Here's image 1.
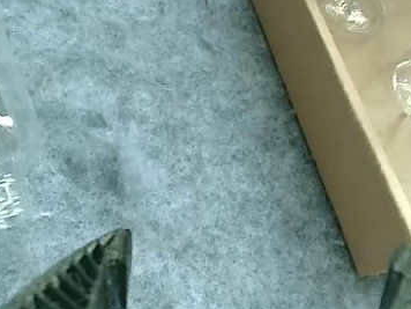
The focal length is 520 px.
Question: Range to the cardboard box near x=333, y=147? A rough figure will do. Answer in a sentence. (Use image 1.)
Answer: It's about 9 inches away.

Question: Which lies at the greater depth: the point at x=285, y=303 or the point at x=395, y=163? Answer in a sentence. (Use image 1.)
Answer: I think the point at x=395, y=163.

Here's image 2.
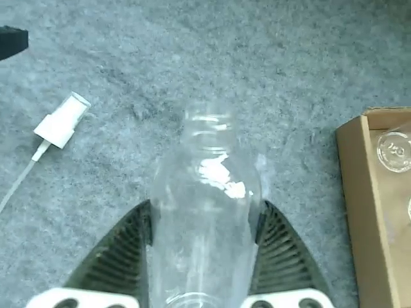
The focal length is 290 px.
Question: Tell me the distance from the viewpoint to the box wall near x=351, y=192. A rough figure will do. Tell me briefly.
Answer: Estimated at 9 inches.

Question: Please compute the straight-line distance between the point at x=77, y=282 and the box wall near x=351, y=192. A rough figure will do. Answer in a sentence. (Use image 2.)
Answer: It's about 8 inches.

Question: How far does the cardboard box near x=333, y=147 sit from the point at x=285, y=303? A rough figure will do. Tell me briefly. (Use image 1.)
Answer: Roughly 3 inches.

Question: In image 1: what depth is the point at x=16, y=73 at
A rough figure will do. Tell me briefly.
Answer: 8 inches from the camera.

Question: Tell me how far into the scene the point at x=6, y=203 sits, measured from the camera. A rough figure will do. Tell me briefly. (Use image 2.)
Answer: 9 inches.

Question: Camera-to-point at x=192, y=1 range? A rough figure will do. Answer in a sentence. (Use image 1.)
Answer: I'd estimate 10 inches.

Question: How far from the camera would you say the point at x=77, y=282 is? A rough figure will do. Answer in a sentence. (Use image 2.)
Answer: I'd say 3 inches.

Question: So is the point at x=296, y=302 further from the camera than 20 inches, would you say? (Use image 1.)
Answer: no

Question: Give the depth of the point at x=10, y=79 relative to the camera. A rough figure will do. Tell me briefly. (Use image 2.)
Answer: Close to 9 inches.

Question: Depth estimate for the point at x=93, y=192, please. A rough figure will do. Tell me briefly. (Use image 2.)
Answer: Roughly 9 inches from the viewpoint.

